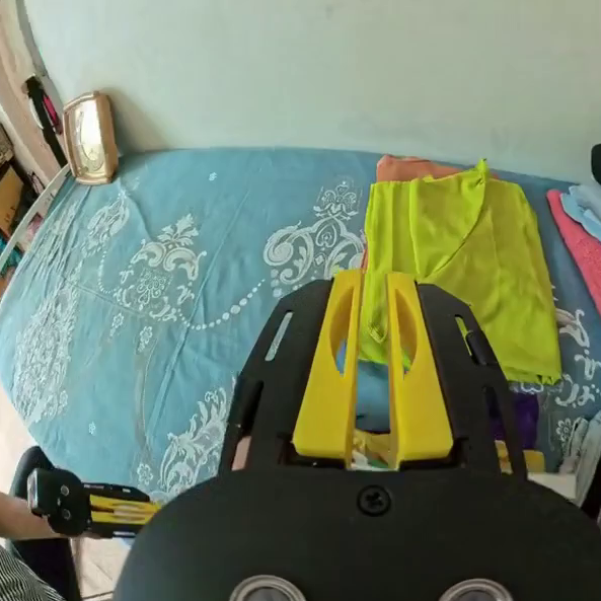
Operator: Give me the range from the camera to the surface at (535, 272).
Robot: The depth is 386mm.
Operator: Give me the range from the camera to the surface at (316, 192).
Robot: The depth is 677mm.
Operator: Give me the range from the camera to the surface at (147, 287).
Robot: The depth is 684mm.
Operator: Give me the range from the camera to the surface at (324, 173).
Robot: The depth is 704mm.
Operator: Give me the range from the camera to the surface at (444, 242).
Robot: The depth is 445mm.
